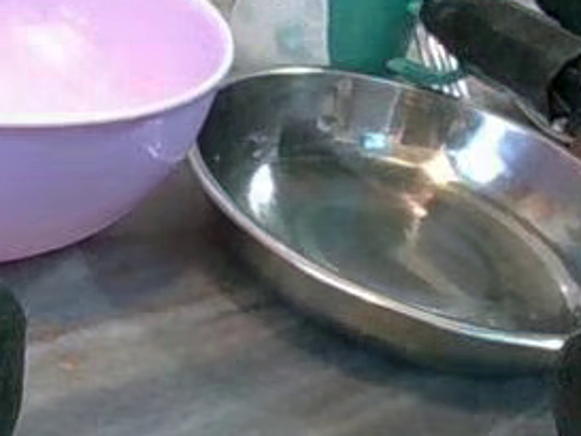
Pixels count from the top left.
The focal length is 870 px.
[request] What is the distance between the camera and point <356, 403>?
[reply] approximately 22.6 centimetres
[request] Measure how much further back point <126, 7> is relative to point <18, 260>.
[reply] approximately 4.7 centimetres
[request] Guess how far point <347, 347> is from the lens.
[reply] approximately 24.5 centimetres
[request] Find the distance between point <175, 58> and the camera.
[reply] approximately 27.1 centimetres
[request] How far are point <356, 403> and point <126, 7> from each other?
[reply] approximately 14.7 centimetres
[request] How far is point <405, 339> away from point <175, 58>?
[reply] approximately 11.1 centimetres
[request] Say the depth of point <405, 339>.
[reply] approximately 23.4 centimetres
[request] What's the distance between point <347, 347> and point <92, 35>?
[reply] approximately 13.1 centimetres
